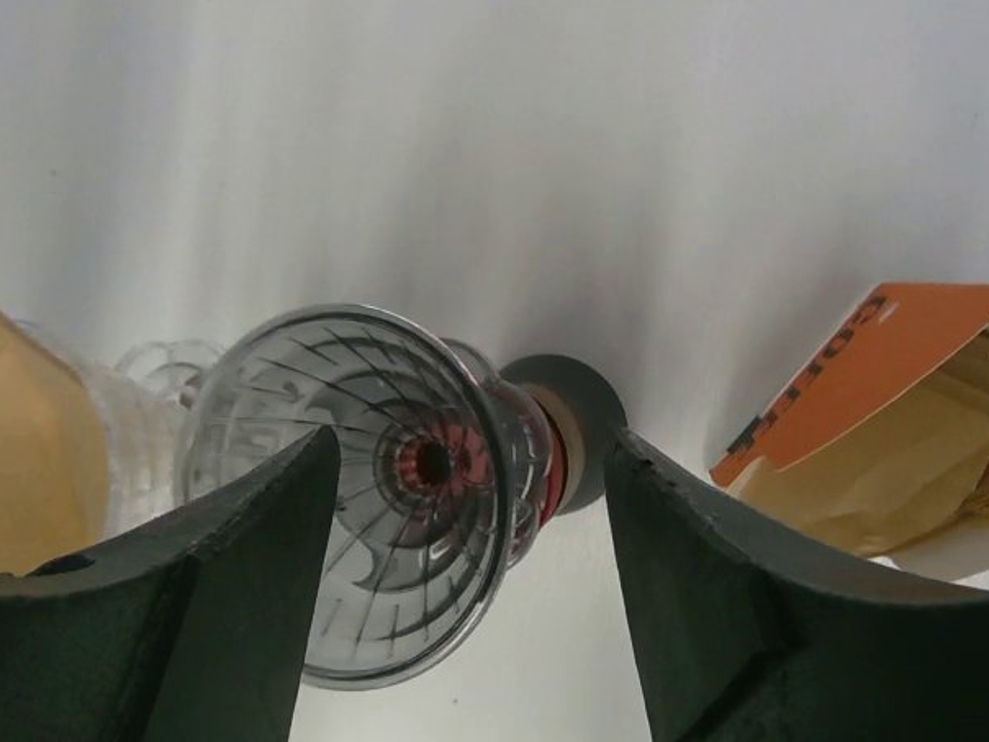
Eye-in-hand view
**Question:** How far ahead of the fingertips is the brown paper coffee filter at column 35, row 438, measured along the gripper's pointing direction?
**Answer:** 2 cm

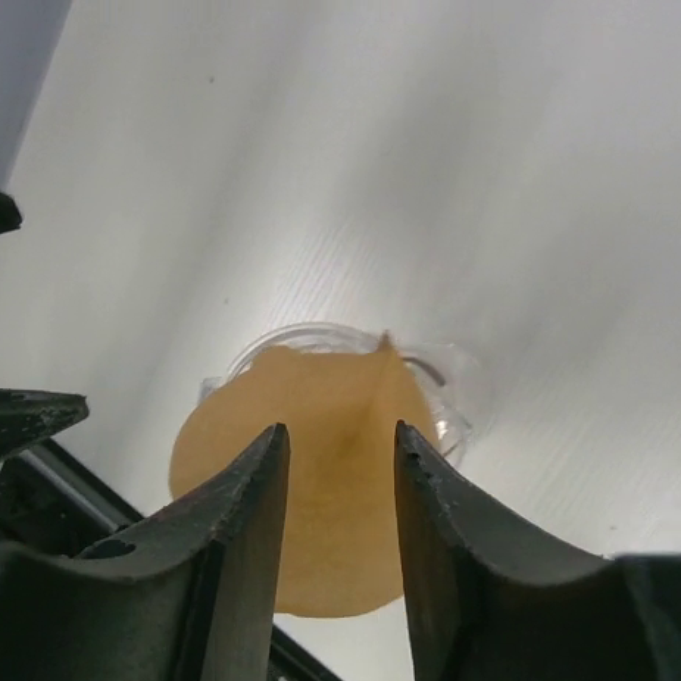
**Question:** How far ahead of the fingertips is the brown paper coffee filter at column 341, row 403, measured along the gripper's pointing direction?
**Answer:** 3 cm

